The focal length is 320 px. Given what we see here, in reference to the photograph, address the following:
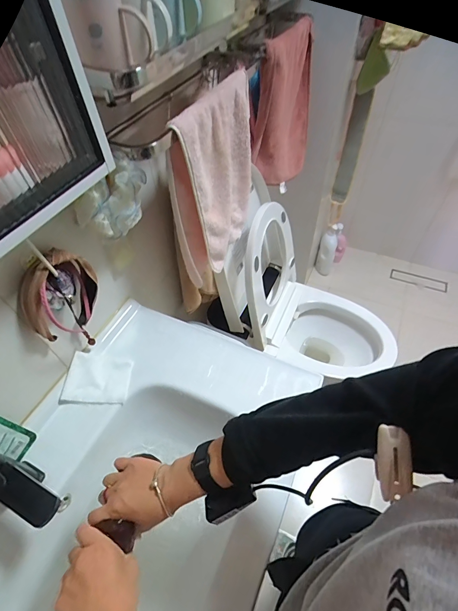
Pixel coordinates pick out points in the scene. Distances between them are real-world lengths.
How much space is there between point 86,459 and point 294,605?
42.3cm

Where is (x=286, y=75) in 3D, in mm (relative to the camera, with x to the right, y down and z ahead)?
(142, -566, 792)

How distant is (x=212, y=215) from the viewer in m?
0.665

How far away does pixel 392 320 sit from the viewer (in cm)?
182.0

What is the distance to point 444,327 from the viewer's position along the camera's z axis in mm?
1787

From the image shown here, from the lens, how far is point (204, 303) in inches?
40.71

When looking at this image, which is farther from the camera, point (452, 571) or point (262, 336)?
point (262, 336)

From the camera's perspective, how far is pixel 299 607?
1.075ft

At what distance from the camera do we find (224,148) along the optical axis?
61.2 cm

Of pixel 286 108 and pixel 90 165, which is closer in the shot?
pixel 90 165

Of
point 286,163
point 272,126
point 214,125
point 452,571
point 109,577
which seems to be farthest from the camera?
point 286,163

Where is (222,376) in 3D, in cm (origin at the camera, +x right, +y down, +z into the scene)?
(-1.3, 14.6, 65.8)

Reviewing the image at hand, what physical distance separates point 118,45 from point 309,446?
52.9 cm

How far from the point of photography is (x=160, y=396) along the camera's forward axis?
653 mm

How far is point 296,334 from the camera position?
134.8 cm

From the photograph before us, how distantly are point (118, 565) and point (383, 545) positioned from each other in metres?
0.308

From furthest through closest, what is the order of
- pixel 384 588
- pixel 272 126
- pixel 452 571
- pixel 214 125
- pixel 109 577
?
pixel 272 126
pixel 214 125
pixel 109 577
pixel 384 588
pixel 452 571

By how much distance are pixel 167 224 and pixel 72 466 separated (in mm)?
562

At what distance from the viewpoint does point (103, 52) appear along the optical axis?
394mm

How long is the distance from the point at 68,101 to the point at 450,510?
1.647ft

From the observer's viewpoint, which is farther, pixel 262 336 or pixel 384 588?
pixel 262 336

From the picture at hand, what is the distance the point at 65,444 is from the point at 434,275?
7.028ft

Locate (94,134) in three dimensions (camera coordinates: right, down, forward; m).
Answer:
(-0.171, -0.218, 0.409)
